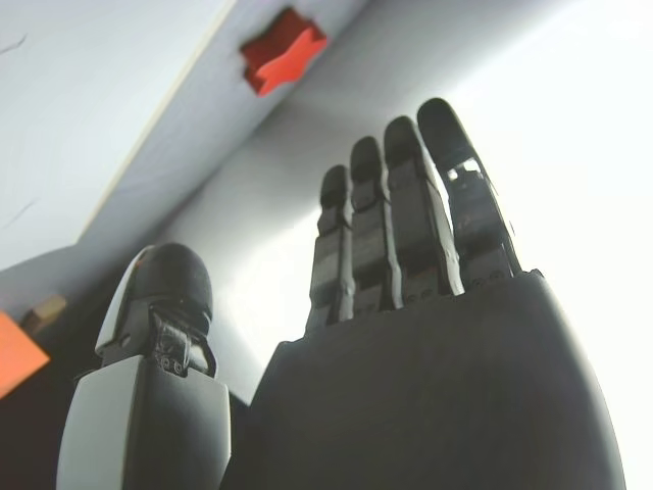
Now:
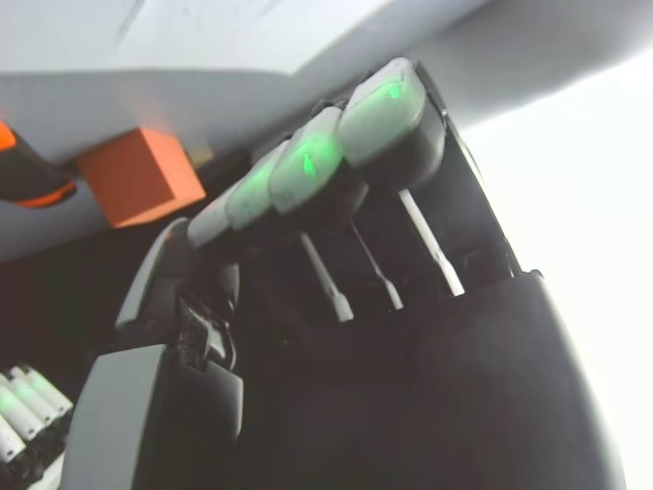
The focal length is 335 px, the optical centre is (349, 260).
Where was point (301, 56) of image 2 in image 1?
[75, 232]
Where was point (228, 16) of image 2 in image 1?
out of view
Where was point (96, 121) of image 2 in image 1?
out of view
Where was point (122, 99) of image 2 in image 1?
out of view
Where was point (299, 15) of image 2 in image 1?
[18, 231]
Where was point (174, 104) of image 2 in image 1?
out of view
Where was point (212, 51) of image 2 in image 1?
out of view
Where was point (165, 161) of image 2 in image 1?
out of view
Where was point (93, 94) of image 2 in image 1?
out of view
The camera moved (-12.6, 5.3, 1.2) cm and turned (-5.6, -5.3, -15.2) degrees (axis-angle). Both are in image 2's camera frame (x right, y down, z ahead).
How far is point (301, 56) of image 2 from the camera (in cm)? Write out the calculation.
Match in image 1: (75, 232)
Lens distortion: small
Without the rotation = (75, 232) rotated by (5.6, 5.3, 15.2) degrees = (137, 138)
Parallax in x = 137 - 301 = -164 px
Pixels from centre = 137 - 349 = -212 px
Depth = (focal length · move right - pixels from centre · move ahead) / parallax = (335 · (-12.6) - (-212) · 1.2) / (-164) = (-4221 - (-254.4)) / (-164) = -3966.6 / (-164) = 24.2 cm
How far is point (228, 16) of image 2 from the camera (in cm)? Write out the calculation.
Match in image 1: out of view, so can't triangulate
Estimated depth ≈ 15.4 cm
